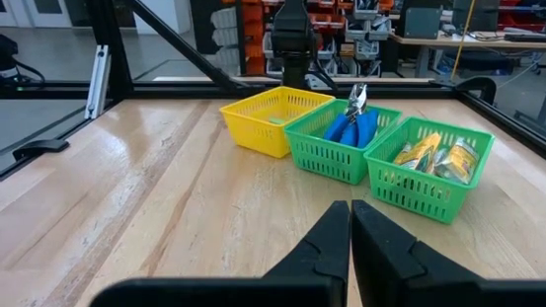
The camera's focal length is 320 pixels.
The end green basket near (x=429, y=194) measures 5 inches across.
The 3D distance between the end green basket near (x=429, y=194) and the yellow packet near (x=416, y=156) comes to 2 inches.
